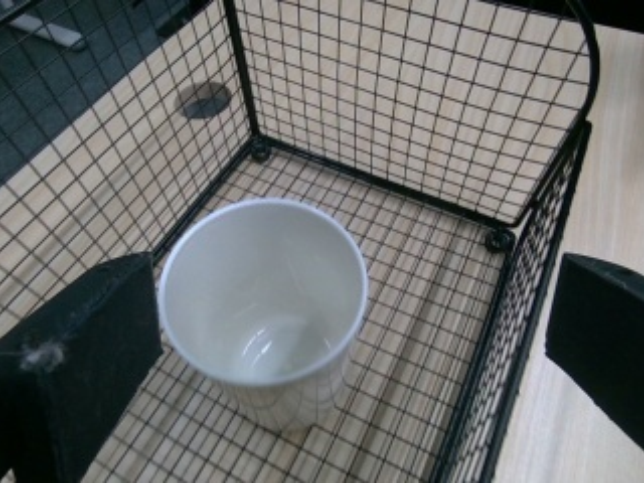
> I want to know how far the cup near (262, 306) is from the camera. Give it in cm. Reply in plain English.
Looks like 24.0 centimeters.
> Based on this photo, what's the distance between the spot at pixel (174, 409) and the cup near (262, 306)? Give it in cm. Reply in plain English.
~7.3 centimeters
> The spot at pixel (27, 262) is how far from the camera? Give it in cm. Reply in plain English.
Its depth is about 28.8 centimeters.
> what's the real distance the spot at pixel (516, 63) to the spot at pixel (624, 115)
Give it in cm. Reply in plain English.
About 9.9 centimeters apart.
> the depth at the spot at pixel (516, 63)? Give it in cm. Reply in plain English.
Its depth is about 39.3 centimeters.
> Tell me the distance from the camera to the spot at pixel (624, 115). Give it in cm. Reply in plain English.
Estimated at 35.5 centimeters.
